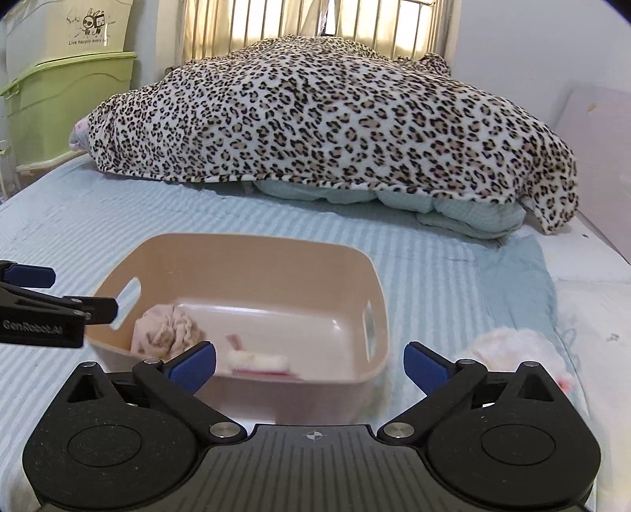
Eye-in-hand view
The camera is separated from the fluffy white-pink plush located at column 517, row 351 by 24.2 cm.
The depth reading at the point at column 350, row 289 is 37.1 cm.
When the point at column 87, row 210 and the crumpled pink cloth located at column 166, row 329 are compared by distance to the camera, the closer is the crumpled pink cloth located at column 166, row 329.
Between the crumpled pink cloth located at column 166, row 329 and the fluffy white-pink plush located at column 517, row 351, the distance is 37.4 cm.
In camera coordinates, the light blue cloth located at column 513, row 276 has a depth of 50.8 cm.
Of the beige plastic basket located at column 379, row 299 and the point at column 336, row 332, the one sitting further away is the point at column 336, row 332.
